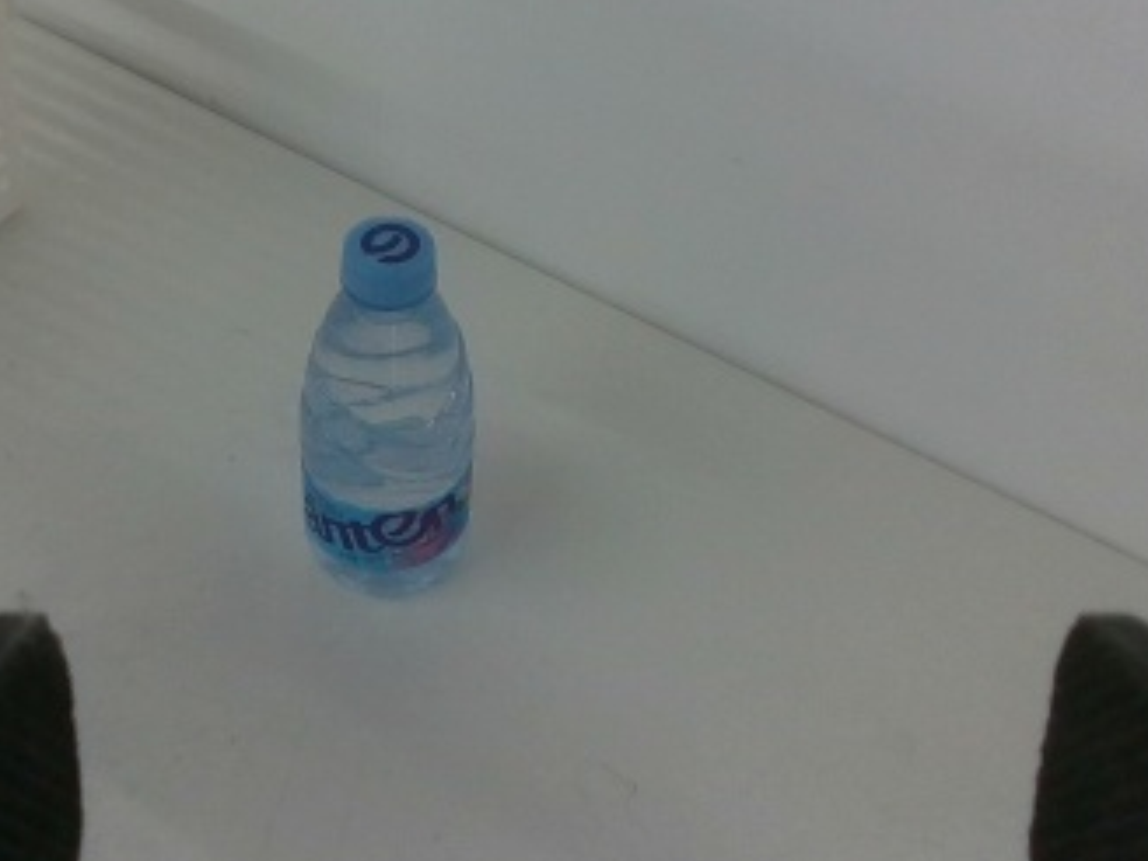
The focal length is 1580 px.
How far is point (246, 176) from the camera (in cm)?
80.1
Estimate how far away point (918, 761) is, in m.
0.588
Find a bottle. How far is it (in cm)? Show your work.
Location: (390, 379)
Edge pixels: (302, 406), (474, 406)
Apparent span = 474 − 302 = 172 px
Real span ≈ 6.1 cm
Depth = focal length × real span ÷ apparent span = 1580 × 6.1 ÷ 172 = 56.0 cm
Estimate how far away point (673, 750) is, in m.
0.585
